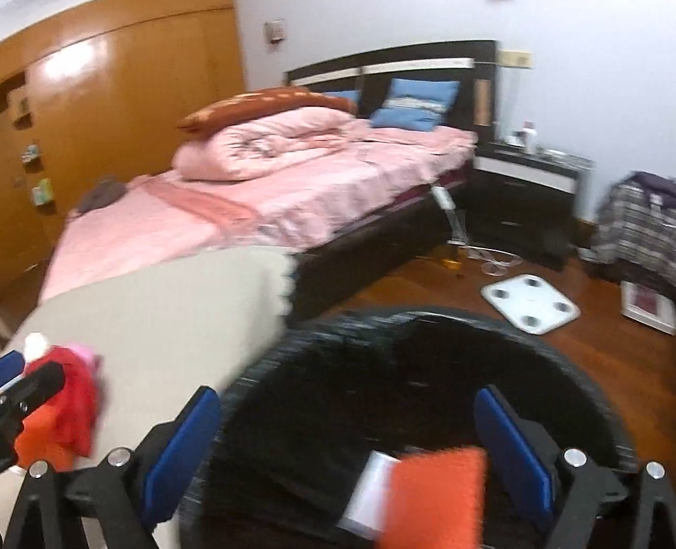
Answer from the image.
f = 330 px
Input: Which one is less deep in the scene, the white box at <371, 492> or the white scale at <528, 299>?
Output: The white box is nearer the lens.
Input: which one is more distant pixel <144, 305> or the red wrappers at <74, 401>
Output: Pixel <144, 305> is the more distant one.
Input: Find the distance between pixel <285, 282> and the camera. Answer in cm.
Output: 48.0 cm.
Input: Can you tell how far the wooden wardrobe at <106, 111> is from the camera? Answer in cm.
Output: It's about 223.8 cm away.
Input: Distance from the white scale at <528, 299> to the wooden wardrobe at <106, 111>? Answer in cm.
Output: The distance is about 353.0 cm.
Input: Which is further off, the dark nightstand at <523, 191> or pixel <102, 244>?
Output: The dark nightstand at <523, 191> sits farther back.
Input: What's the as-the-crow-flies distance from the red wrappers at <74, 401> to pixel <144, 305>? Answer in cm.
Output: They're about 20.8 cm apart.
